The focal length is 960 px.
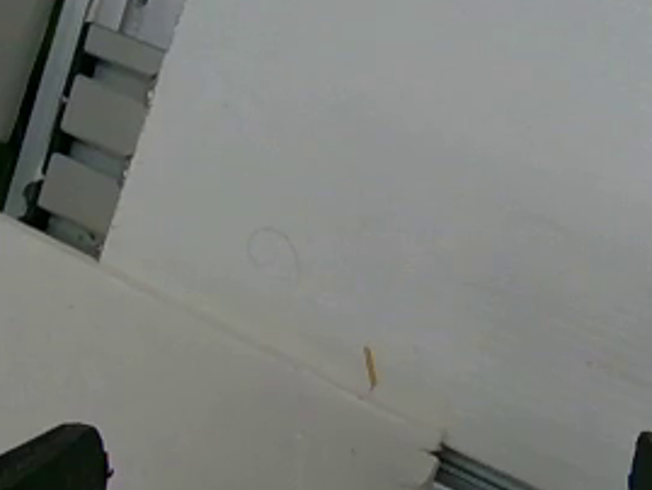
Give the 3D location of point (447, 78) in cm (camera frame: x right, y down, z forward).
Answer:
(3.6, -4.8, 28.2)

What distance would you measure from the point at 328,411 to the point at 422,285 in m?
0.05

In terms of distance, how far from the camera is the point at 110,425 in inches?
12.74

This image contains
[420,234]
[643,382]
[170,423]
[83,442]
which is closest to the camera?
[83,442]

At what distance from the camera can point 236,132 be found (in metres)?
0.31

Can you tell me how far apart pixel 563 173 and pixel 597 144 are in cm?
1.2

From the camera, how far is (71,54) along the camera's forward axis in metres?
0.36

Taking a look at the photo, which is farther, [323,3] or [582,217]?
[323,3]

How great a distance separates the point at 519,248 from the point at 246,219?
89 millimetres

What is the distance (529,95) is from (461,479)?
4.50 inches

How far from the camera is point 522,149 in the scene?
0.27 meters

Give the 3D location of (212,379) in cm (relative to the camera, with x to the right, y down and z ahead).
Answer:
(-3.6, 4.4, 30.8)

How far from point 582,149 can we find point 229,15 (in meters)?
0.12

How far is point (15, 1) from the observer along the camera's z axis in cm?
38.1

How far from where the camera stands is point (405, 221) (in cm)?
28.7

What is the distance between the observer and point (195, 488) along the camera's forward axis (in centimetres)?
31.1

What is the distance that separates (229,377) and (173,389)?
21 mm

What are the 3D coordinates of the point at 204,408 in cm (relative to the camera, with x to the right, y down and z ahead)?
(-3.9, 5.3, 30.9)

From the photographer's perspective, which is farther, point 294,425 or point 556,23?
point 294,425

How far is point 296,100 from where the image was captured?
301 millimetres

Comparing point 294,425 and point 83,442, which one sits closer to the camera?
point 83,442

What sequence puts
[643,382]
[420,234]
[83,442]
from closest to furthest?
[83,442]
[643,382]
[420,234]

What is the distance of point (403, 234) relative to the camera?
0.29m
